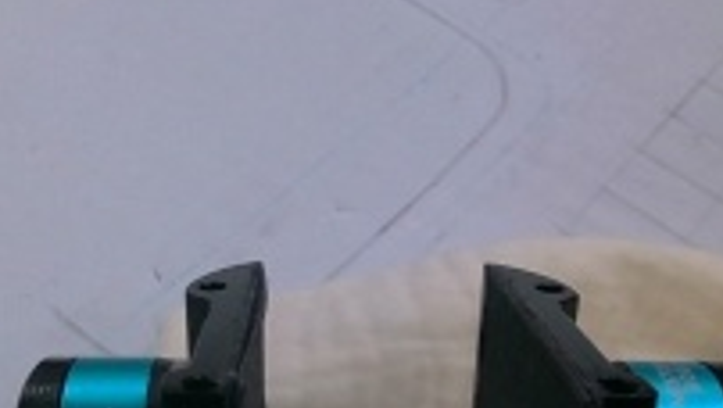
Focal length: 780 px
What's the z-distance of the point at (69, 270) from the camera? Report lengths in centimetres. About 17 centimetres from the camera.
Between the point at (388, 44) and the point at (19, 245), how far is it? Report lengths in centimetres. About 12 centimetres, straight-line.
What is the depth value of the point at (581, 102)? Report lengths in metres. About 0.23 metres.
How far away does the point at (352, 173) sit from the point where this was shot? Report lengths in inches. Maybe 8 inches.
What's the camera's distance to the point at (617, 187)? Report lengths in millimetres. 210 millimetres from the camera.
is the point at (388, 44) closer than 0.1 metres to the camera No.
